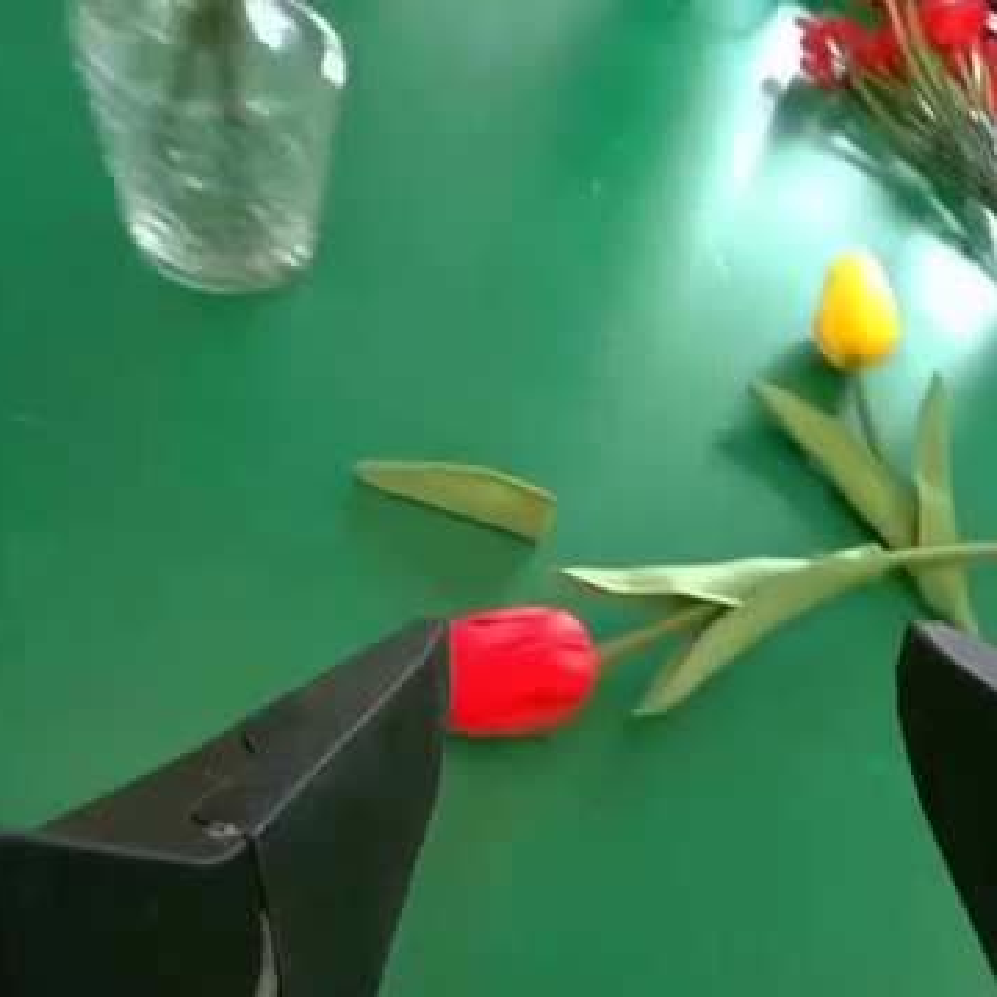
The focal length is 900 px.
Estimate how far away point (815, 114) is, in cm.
48.9
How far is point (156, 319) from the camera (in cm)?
29.4
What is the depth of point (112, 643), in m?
0.234
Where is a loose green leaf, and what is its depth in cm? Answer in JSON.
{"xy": [461, 499], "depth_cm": 28.0}
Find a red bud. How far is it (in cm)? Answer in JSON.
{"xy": [513, 668], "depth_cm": 23.5}
